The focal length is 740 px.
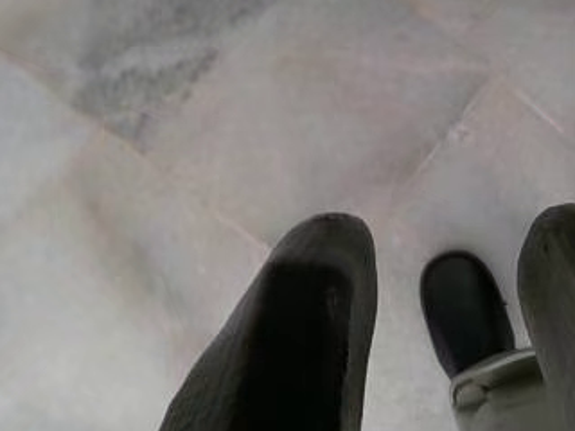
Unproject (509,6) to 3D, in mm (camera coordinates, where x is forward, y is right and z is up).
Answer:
(615, 195, 185)

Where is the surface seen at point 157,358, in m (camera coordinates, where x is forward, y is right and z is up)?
(0.706, -0.119, -0.133)

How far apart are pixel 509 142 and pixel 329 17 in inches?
7.72

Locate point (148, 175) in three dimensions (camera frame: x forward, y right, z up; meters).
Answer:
(0.688, -0.125, 0.037)

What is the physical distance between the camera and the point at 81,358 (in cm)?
71.8

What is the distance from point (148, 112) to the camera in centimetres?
68.1

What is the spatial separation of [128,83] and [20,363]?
283 millimetres

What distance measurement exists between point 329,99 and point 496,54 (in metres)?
0.15

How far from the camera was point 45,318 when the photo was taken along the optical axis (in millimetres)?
720

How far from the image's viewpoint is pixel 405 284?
2.159ft

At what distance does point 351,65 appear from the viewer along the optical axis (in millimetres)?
645

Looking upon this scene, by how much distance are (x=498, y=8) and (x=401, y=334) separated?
308 millimetres

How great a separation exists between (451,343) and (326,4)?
319 millimetres

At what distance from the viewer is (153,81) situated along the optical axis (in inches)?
26.67

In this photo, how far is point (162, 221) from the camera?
691 millimetres

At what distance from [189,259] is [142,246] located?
0.147 ft

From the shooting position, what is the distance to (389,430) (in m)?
0.67

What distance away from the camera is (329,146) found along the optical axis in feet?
2.15
